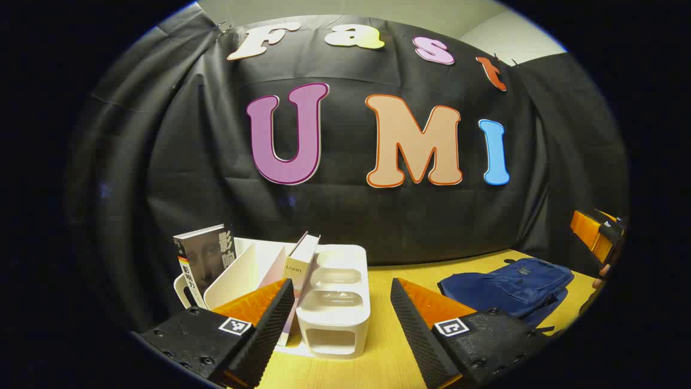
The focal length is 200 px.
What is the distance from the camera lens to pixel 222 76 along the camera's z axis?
49.0 cm

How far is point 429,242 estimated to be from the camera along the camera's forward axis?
2.010 feet

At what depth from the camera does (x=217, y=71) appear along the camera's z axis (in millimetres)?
486

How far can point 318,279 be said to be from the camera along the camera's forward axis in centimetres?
30.2

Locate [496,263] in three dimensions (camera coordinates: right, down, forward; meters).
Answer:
(0.613, 0.315, 0.546)

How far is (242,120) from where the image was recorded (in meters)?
0.506

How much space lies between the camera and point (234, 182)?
1.769ft

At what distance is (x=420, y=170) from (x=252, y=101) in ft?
1.946

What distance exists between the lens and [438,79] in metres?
0.535

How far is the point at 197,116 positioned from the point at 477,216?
1.111 metres

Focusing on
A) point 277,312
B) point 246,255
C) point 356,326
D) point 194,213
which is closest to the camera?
point 277,312

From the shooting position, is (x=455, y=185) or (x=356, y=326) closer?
(x=356, y=326)

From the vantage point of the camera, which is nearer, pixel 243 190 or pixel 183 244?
pixel 183 244

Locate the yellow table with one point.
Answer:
(380,359)

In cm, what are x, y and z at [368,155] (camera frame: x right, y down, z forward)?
(6.5, -12.5, 53.4)

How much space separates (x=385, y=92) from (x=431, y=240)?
0.584 meters

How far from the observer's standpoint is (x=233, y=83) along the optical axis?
0.495 meters

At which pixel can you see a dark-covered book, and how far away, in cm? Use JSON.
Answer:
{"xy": [204, 260], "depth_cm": 26.5}

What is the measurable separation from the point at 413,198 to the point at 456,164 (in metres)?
0.210

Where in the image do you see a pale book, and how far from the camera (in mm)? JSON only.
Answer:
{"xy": [301, 263], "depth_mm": 230}

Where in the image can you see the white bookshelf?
[333,312]

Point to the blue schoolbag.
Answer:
(508, 288)
